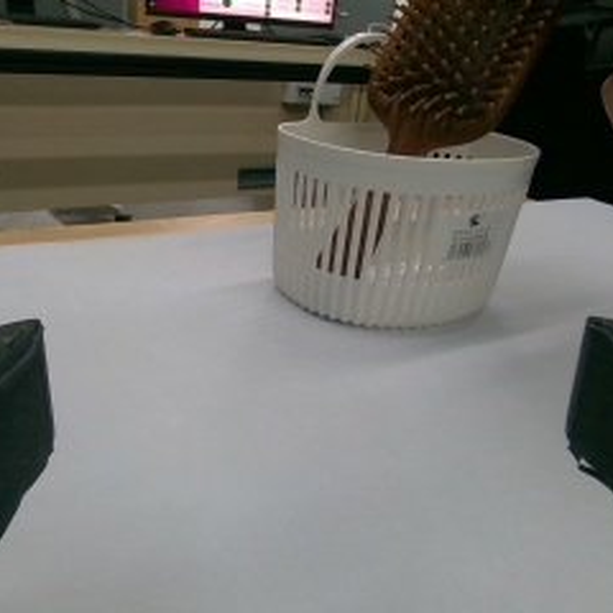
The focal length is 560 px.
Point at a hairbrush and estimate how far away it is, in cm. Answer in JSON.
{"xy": [453, 65], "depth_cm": 30.8}
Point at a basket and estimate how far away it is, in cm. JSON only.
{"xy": [404, 226], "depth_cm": 29.3}
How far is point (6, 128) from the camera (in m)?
1.288
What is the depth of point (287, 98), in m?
1.540
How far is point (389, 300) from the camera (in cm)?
31.4
